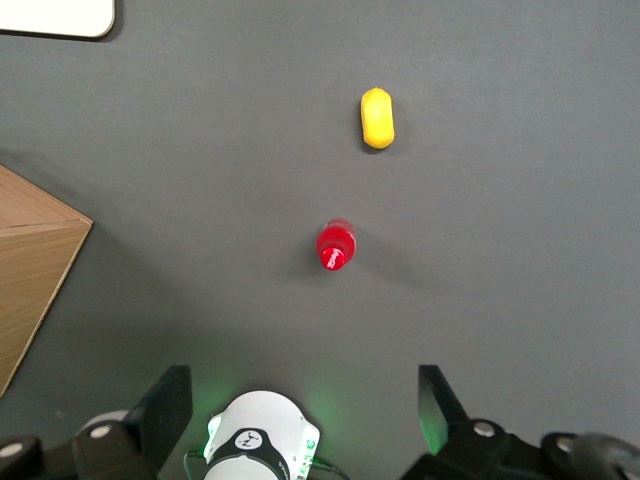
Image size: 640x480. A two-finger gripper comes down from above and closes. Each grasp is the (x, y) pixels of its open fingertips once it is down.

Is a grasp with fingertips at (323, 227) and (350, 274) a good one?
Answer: Yes

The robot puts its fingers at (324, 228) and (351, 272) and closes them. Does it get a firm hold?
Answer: Yes

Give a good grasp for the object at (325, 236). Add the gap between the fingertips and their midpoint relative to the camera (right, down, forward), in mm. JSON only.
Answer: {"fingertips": [[308, 241], [361, 254]], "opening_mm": 63, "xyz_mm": [11, 9, 448]}

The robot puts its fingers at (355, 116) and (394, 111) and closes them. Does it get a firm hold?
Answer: Yes

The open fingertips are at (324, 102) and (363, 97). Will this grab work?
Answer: No

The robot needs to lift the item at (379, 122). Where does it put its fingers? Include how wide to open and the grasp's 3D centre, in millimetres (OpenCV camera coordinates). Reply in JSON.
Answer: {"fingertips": [[354, 123], [396, 117]], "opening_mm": 61, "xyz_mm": [73, -174, 560]}

